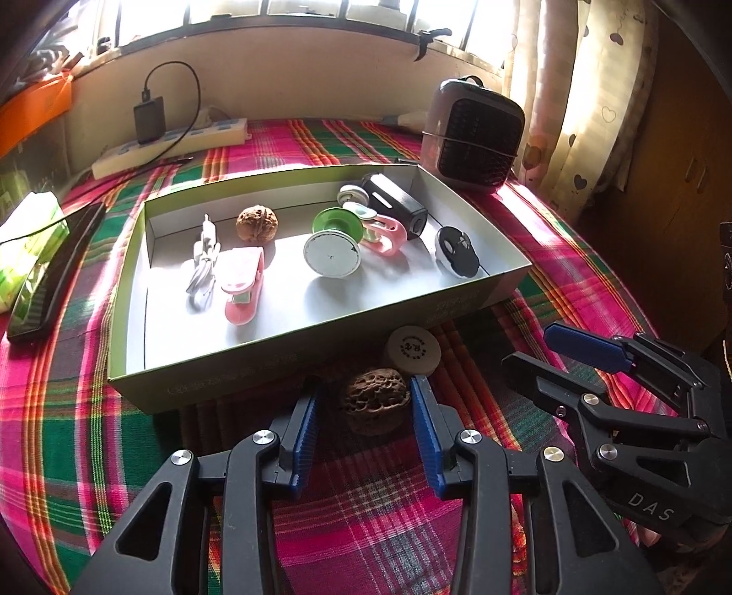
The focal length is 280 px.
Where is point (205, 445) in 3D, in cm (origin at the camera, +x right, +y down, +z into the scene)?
(-7.2, 6.0, 10.1)

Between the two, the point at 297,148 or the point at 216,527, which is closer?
the point at 216,527

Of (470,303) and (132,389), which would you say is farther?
(470,303)

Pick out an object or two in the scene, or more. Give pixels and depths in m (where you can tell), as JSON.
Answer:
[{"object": "black slab", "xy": [55, 274]}, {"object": "charger", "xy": [150, 120]}, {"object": "green-sided box", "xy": [251, 366], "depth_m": 0.110}, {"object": "small heater", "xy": [476, 133], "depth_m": 0.246}, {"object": "green packet", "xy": [27, 242]}, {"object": "pink clip", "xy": [242, 279], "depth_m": 0.129}]

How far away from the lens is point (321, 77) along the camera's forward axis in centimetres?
38.0

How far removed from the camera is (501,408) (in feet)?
0.452

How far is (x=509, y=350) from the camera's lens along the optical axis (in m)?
0.165

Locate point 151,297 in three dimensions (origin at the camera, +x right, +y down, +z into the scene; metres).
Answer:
(-0.134, -0.009, 0.139)

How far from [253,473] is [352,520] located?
0.060 m

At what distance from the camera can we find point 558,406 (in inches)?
3.54

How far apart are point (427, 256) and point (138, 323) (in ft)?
0.651

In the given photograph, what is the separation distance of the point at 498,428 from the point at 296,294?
0.450 ft

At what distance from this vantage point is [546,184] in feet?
2.278

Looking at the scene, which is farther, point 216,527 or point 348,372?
point 348,372

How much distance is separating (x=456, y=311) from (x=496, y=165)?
0.752 feet

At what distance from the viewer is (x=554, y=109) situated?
0.312 metres

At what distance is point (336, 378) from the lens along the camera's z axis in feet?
0.442

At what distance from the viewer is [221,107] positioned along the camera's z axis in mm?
355
